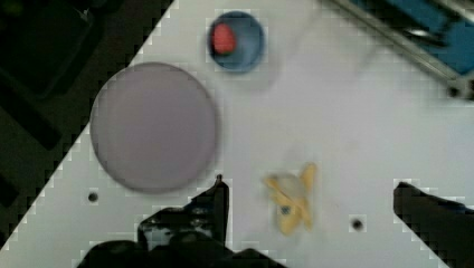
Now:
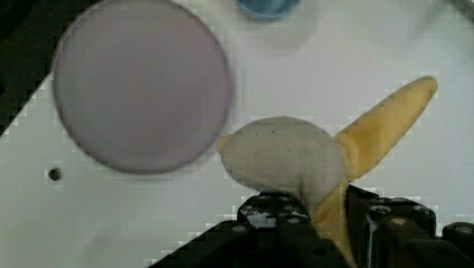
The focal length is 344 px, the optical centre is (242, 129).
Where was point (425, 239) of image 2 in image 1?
on the gripper
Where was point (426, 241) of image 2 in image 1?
on the gripper
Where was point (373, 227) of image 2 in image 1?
on the gripper
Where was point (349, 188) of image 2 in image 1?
on the gripper
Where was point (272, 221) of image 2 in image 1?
on the gripper
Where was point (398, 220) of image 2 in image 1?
on the gripper
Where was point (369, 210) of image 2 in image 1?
on the gripper
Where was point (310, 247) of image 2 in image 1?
on the gripper
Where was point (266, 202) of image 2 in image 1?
on the gripper
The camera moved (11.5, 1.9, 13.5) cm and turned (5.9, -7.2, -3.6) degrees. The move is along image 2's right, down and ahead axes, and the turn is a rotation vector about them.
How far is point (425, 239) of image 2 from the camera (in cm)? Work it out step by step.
In image 1: it moves with the camera, so can't triangulate
Depth by eye ≈ 9.7 cm
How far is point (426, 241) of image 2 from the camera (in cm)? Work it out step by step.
In image 1: it moves with the camera, so can't triangulate
Depth by eye ≈ 9.2 cm
